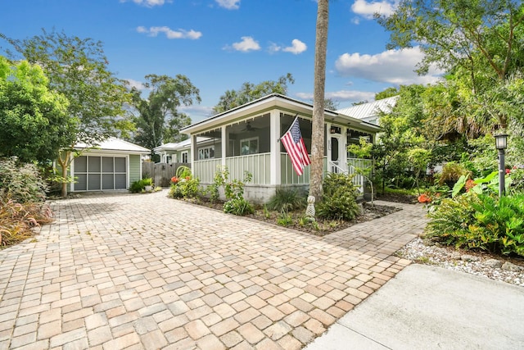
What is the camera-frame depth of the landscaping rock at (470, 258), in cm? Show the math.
Edge pixels: (460, 257), (478, 259)
Actual size across the line of sight ≈ 27.2 cm
Size in pixels = √((478 - 460)² + (259 - 257)²) = 18 px
Focal length ≈ 240 px
Depth = focal length · actual size / size in pixels = 240 · 27.2 / 18 = 362.7 cm
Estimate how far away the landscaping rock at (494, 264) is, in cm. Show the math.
Edge pixels: (483, 261), (502, 265)
Actual size across the line of sight ≈ 26.8 cm
Size in pixels = √((502 - 483)² + (265 - 261)²) = 19 px
Depth = focal length · actual size / size in pixels = 240 · 26.8 / 19 = 338.5 cm
